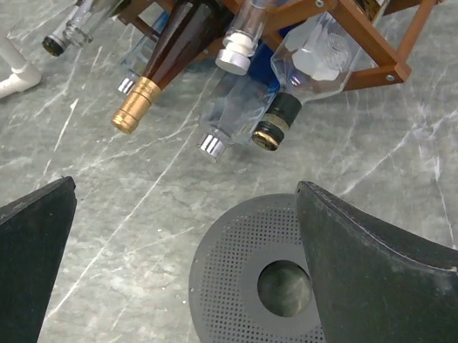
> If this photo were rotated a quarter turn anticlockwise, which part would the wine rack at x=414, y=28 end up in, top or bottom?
top
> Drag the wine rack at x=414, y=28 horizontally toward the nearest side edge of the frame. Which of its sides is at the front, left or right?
right
